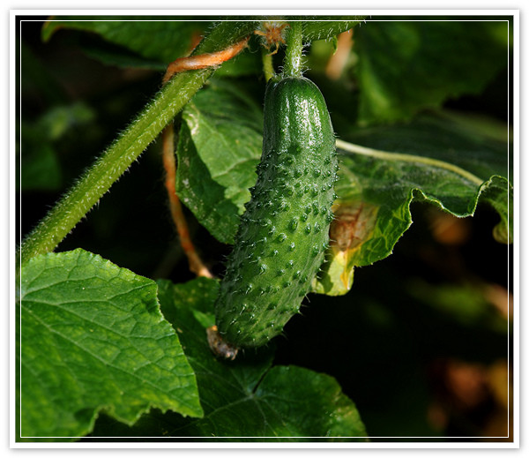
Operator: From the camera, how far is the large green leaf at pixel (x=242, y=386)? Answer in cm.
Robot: 37.5 centimeters, roughly.
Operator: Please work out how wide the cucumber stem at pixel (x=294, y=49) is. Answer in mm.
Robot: I'd estimate 6 millimeters.
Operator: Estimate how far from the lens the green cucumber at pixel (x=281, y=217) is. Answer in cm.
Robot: Depth: 32.3 centimeters.
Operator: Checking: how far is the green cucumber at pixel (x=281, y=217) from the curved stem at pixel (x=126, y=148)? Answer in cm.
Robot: Roughly 6.4 centimeters.
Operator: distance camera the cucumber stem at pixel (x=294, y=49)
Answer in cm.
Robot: That's 33.7 centimeters.
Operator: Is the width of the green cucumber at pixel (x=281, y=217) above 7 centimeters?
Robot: no
